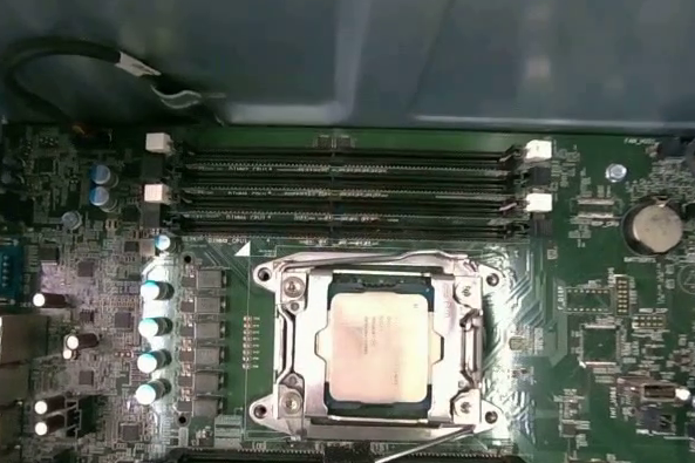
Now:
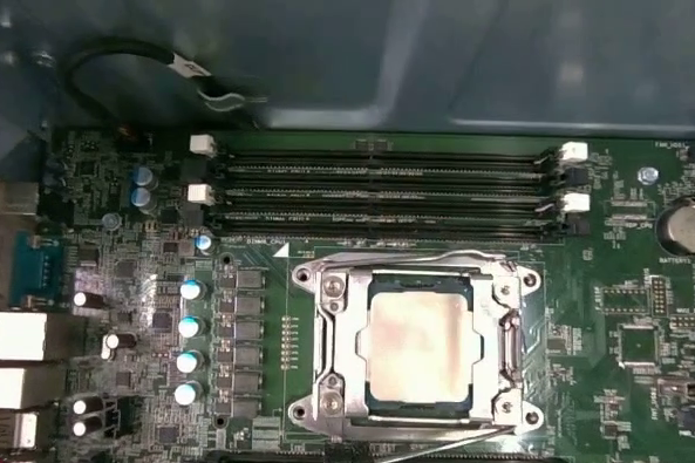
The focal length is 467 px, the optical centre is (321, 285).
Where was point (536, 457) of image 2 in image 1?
[494, 456]
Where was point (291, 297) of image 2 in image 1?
[252, 296]
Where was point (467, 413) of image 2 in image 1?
[425, 412]
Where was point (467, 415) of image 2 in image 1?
[425, 415]
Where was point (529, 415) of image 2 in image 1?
[488, 414]
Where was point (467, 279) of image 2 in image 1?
[428, 279]
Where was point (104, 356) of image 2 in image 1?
[66, 356]
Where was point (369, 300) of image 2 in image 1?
[329, 300]
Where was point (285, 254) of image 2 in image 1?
[246, 253]
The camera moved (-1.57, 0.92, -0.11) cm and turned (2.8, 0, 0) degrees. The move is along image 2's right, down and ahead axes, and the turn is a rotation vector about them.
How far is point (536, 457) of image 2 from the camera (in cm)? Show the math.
Match in image 1: (494, 456)
Lens distortion: small
With the camera's turn undone = (494, 456) rotated by (-2.8, 0, 0) degrees = (497, 482)
Shift in x = 497 − 536 = -39 px
Pixels from centre = 497 − 321 = 176 px
Depth = (focal length × move right − pixels from centre × move ahead) ÷ shift = (467 × (-1.57) − 176 × (-0.11)) ÷ (-39) = (-733.19 − (-19.36)) ÷ (-39) = -713.83 ÷ (-39) = 18.3 cm
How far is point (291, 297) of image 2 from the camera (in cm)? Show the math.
Match in image 1: (252, 296)
Lens distortion: small
With the camera's turn undone = (252, 296) rotated by (-2.8, 0, 0) degrees = (252, 319)
Shift in x = 252 − 291 = -39 px
Pixels from centre = 252 − 321 = -69 px
Depth = (focal length × move right − pixels from centre × move ahead) ÷ shift = (467 × (-1.57) − (-69) × (-0.11)) ÷ (-39) = (-733.19 − 7.59) ÷ (-39) = -740.78 ÷ (-39) = 19.0 cm
